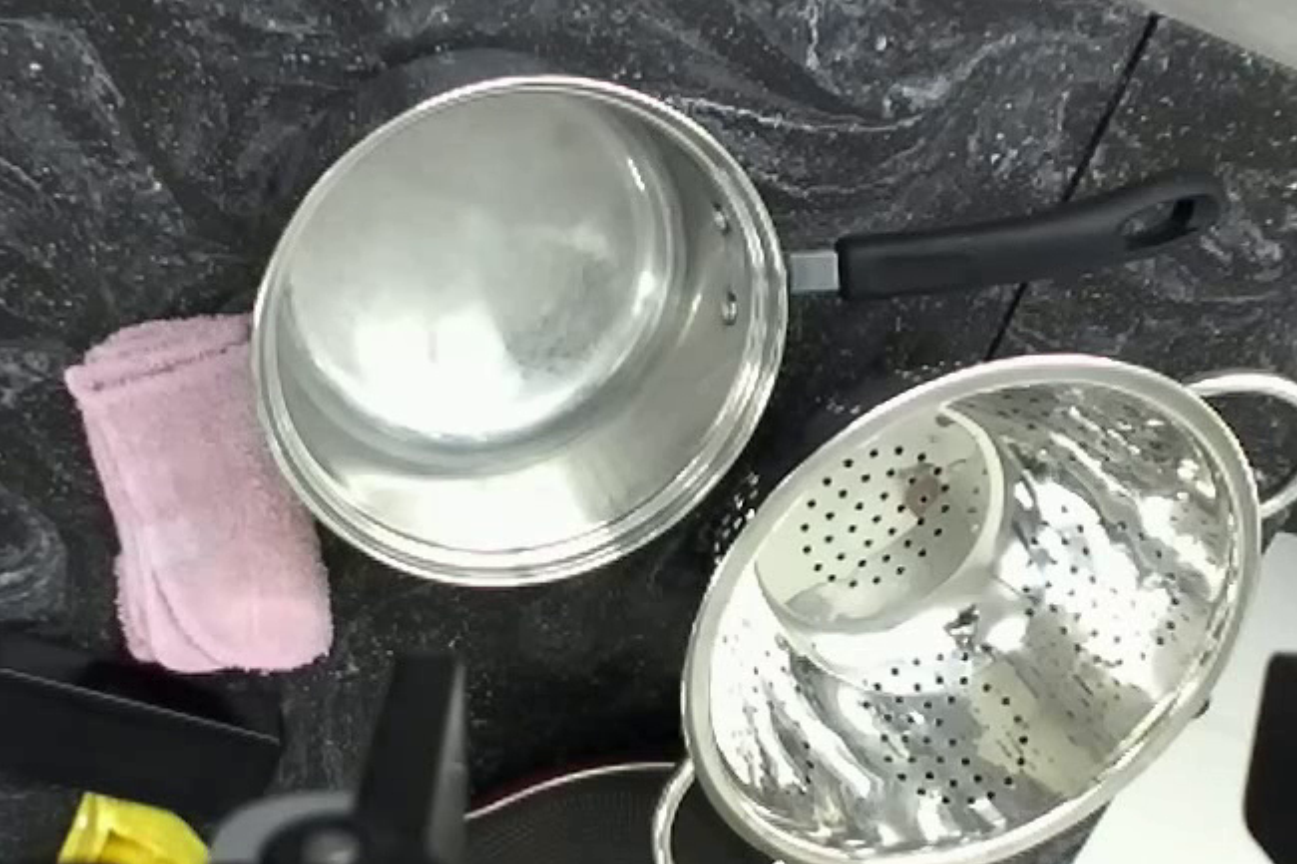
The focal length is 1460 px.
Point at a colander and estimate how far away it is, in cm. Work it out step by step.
Position in the image: (1044, 697)
Edge pixels: (748, 520), (1176, 731)
Size in the image = √((1176 − 748)² + (731 − 520)²) = 477 px
True size ≈ 18.9 cm
Distance = focal length × true size / size in the image = 1460 × 18.9 / 477 = 57.8 cm
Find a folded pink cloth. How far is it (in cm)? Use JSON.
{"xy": [210, 507], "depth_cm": 55.3}
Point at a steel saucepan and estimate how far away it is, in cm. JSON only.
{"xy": [515, 318], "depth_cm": 56.9}
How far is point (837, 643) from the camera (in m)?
0.672
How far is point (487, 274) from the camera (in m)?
0.559
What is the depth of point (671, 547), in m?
0.655
